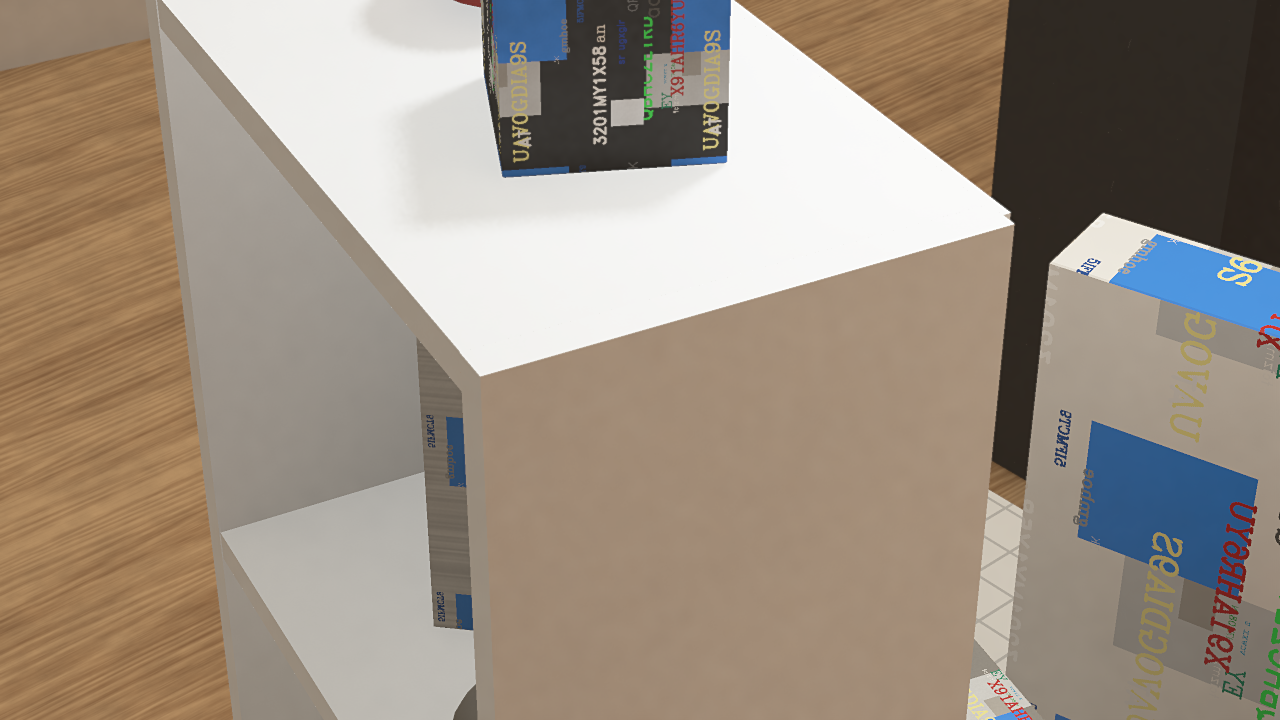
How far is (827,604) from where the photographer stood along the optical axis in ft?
2.654

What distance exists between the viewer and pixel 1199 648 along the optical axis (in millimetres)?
1197

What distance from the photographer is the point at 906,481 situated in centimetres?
79.7

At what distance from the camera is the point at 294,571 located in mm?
1019

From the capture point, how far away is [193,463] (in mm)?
2909

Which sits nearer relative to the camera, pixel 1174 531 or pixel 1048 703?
pixel 1174 531

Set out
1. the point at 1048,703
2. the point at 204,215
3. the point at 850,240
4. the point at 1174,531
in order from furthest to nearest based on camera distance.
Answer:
the point at 1048,703
the point at 1174,531
the point at 204,215
the point at 850,240

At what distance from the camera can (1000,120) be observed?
2684mm

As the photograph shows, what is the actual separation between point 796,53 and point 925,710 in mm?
236

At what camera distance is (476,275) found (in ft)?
2.419

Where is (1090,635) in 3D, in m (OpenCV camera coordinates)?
(0.227, 0.139, 1.234)

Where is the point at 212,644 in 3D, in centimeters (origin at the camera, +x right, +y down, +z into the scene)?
(-46.0, 30.6, 263.2)

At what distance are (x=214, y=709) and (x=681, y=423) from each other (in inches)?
74.66

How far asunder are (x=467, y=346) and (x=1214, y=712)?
632mm

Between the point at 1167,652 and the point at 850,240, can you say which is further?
the point at 1167,652

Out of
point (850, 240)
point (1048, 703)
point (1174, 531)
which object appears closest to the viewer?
point (850, 240)

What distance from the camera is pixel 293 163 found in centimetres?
80.2

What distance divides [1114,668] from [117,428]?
194.3 cm

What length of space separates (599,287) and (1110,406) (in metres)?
0.491

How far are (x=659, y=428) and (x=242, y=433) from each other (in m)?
0.335

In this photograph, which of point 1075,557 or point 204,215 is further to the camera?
point 1075,557

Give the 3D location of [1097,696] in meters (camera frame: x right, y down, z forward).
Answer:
(0.234, 0.172, 1.251)

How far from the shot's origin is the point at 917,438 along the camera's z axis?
0.790 metres
